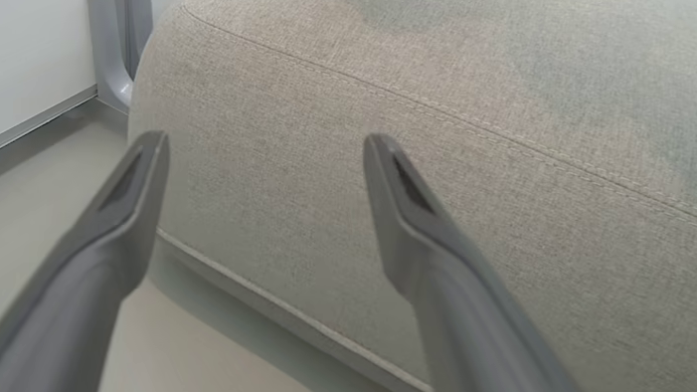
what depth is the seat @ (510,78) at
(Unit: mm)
329mm
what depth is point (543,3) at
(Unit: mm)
394mm
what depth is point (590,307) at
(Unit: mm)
325mm
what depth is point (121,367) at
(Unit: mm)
470mm
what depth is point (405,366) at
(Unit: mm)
422mm
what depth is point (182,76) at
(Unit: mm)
351mm
